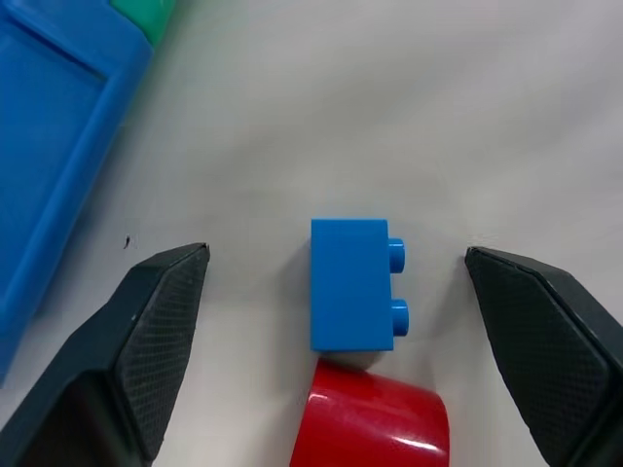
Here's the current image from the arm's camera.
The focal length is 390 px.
The red block seen at (375, 424) — depth (inches)? A rough figure will do. Format: JSON
Answer: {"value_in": 3}
How far does the camera sit from the blue block seen at (347, 285) (inches)? A rough figure will do. Format: JSON
Answer: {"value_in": 3}
How long is the blue block seen at (347, 285) in reality (inches)? A rough figure will do. Format: JSON
Answer: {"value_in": 1}
